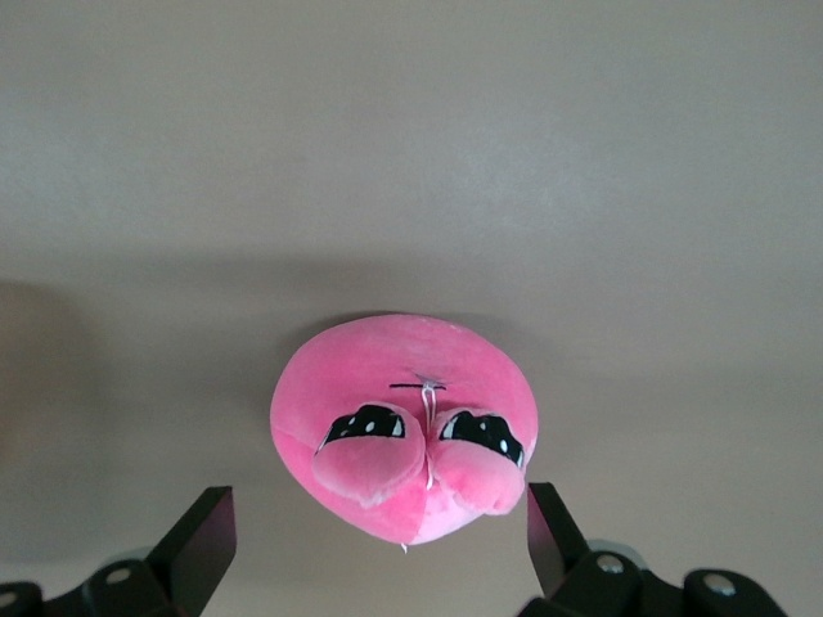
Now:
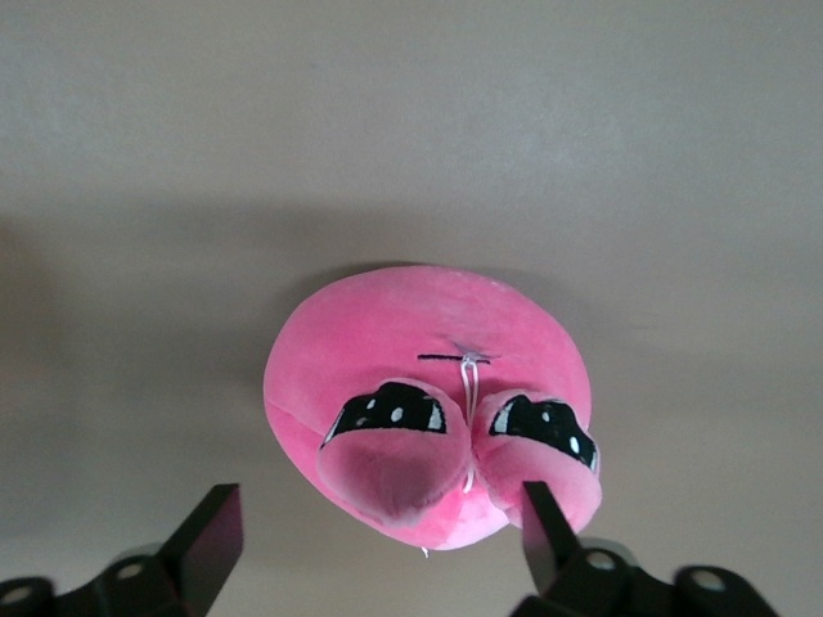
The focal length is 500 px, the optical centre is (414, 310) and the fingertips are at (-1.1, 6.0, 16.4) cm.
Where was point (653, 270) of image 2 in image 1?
[588, 310]
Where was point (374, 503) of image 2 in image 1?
[353, 489]
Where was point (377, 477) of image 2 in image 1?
[354, 471]
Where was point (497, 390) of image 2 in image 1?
[448, 408]
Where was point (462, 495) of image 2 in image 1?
[425, 491]
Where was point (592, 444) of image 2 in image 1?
[519, 445]
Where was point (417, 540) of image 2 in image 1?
[396, 536]
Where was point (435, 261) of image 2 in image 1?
[407, 310]
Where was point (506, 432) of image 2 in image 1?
[451, 437]
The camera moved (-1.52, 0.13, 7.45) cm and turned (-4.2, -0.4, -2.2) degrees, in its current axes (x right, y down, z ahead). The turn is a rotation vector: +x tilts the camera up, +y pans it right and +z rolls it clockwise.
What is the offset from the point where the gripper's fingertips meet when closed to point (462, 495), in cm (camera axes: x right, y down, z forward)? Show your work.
Same point in image 1: (425, 491)
Lens distortion: small
Without the rotation = (425, 491) rotated by (4.2, 0.4, 2.2) degrees = (422, 451)
Parallax in y = 451 - 495 = -44 px
Pixels from centre = 451 - 310 = 141 px
Depth = (focal length * move down - pixels from centre * move ahead) / parallax = (500 * 0.13 - 141 * 7.45) / (-44) = (65 - 1050.45) / (-44) = -985.45 / (-44) = 22.4 cm
Right of the camera = (x - centre x) * depth / focal length = (462 - 414) * 22.4 / 500 = 2.2 cm
Down from the camera = (y - centre y) * depth / focal length = (495 - 310) * 22.4 / 500 = 8.3 cm
Offset = (right, down, depth) - fingertips = (2.2, 8.3, 22.4) - (-1.1, 6.0, 16.4) = (3.3, 2.3, 6.0) cm
Would closing now pinch that exact spot? no
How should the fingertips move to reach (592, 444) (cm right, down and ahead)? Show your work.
Same point in image 1: (519, 445)
Lens distortion: small
Without the rotation = (519, 445) rotated by (4.2, 0.4, 2.2) degrees = (516, 410)
Parallax in x = 516 - 592 = -76 px
Pixels from centre = 516 - 414 = 102 px
Depth = (focal length * move right - pixels from centre * move ahead) / parallax = (500 * (-1.52) - 102 * 7.45) / (-76) = (-760 - 759.9) / (-76) = -1519.9 / (-76) = 20.0 cm
Right of the camera = (x - centre x) * depth / focal length = (592 - 414) * 20.0 / 500 = 7.1 cm
Down from the camera = (y - centre y) * depth / focal length = (444 - 310) * 20.0 / 500 = 5.4 cm
Offset = (right, down, depth) - fingertips = (7.1, 5.4, 20.0) - (-1.1, 6.0, 16.4) = (8.2, -0.6, 3.6) cm
Would closing now pinch that exact spot? no
